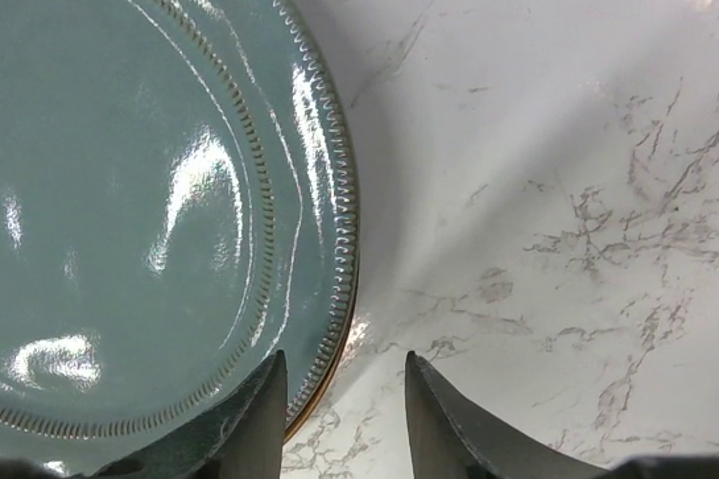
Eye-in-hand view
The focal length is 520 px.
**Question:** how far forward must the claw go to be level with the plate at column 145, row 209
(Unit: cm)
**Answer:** I'd say 5.9 centimetres.

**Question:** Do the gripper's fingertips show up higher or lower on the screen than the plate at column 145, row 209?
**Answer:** The gripper's fingertips are lower in the image.

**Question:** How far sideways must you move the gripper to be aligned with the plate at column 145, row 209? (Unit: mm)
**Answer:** From here, 70 millimetres to the left.

